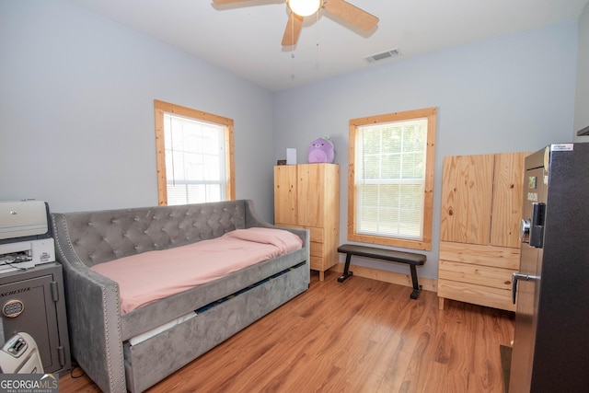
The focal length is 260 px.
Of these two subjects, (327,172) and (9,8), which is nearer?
(9,8)

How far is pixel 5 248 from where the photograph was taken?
1560mm

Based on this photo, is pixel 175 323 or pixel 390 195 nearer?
pixel 175 323

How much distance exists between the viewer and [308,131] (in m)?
3.93

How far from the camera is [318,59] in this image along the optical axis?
10.2ft

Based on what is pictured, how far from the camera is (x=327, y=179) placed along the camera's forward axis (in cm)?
341

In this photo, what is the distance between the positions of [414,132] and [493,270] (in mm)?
1697

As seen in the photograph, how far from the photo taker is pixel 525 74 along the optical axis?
101 inches

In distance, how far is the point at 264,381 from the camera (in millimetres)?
1704

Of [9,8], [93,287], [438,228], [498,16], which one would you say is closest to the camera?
[93,287]

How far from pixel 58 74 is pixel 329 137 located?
2915mm

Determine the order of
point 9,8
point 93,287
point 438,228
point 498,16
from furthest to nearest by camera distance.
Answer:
point 438,228, point 498,16, point 9,8, point 93,287

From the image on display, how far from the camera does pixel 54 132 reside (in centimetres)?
204

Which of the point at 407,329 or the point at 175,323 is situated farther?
the point at 407,329

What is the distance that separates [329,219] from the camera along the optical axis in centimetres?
351

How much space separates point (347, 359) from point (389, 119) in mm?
2681

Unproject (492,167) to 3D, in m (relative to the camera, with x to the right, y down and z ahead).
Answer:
(1.84, -0.26, 2.39)

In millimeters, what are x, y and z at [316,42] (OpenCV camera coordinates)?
(229, -1625, 2734)

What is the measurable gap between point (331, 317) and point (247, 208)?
1.80m

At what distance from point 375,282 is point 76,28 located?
4.02m

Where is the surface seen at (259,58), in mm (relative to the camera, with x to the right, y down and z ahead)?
(-410, -1640, 3072)

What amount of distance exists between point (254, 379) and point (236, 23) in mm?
2906

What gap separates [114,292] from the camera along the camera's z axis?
1.47 metres
